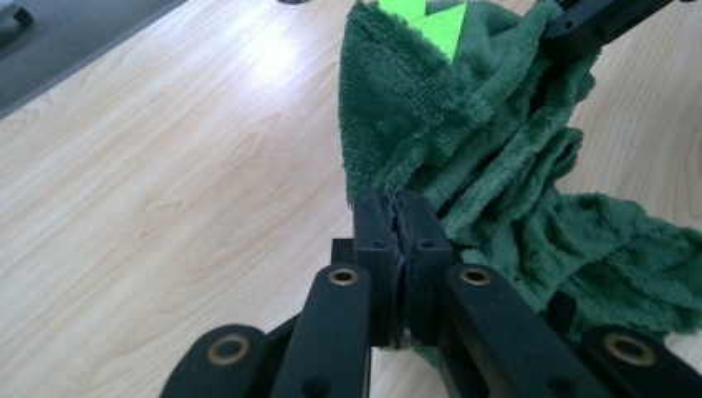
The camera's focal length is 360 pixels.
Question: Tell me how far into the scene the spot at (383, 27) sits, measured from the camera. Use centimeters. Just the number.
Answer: 10.0

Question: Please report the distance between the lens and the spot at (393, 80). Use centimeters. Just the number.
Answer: 10.6

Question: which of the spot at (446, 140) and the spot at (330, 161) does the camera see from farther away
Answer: spot at (330, 161)

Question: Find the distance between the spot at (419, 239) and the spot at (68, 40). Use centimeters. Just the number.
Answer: 182.3

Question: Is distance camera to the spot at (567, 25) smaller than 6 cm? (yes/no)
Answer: No

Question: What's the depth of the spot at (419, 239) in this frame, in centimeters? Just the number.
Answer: 8.1

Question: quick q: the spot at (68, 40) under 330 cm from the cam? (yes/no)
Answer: Yes

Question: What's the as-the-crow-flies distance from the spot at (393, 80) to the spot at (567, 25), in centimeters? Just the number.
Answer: 7.4

